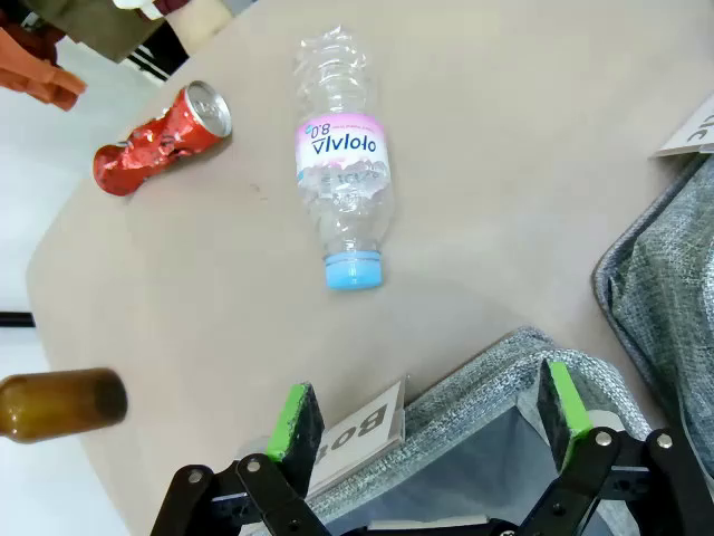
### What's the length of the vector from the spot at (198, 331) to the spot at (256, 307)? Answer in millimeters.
55 mm

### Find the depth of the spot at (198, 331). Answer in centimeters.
29.0 cm

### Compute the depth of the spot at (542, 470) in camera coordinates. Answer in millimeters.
208 mm

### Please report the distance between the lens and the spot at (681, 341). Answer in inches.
5.2 in

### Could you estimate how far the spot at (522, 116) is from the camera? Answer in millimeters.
238 mm

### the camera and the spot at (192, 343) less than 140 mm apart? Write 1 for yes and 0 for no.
0

